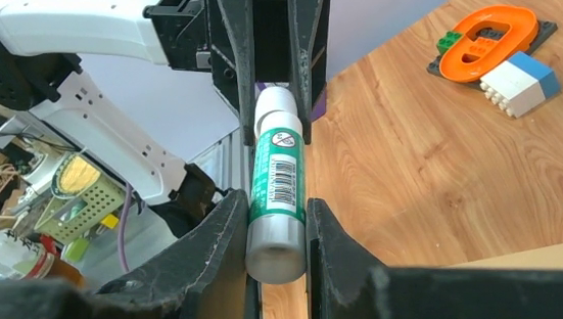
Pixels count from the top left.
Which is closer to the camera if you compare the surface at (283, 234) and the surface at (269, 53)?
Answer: Out of the surface at (283, 234) and the surface at (269, 53), closest to the camera is the surface at (283, 234).
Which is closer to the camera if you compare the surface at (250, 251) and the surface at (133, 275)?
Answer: Out of the surface at (250, 251) and the surface at (133, 275), closest to the camera is the surface at (133, 275).
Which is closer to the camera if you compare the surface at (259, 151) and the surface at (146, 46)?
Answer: Out of the surface at (259, 151) and the surface at (146, 46), closest to the camera is the surface at (259, 151).
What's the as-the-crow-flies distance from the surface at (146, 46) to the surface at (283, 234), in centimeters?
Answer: Going straight from the surface at (146, 46) to the surface at (283, 234) covers 30.0 centimeters.
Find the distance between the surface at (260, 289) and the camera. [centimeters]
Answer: The picture puts the surface at (260, 289) at a depth of 59.3 centimeters.
